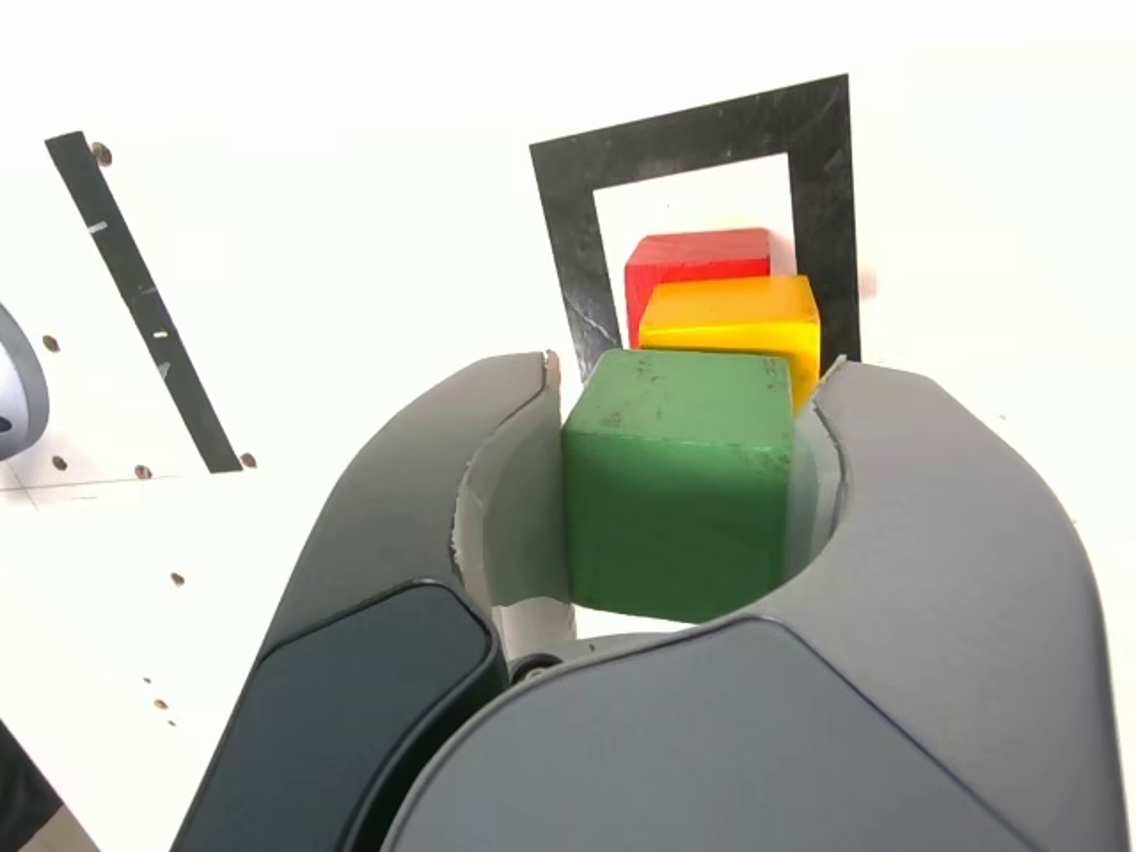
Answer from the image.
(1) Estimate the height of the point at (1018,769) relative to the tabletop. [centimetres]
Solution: 19.3 cm.
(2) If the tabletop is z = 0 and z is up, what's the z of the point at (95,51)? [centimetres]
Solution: 0.0 cm.
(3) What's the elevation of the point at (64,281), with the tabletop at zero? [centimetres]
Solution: 0.0 cm.
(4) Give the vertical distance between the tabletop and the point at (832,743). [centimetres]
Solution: 19.3 cm.
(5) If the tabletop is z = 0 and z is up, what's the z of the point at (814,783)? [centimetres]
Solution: 19.6 cm.
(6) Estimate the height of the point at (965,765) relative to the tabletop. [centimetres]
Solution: 19.3 cm.
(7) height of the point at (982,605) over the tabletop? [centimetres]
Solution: 17.8 cm.
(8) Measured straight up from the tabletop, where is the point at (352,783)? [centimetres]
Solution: 20.0 cm.
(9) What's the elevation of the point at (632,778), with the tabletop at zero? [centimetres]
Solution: 19.8 cm.
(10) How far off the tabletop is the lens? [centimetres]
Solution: 23.2 cm.
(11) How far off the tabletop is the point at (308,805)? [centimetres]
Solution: 20.2 cm.
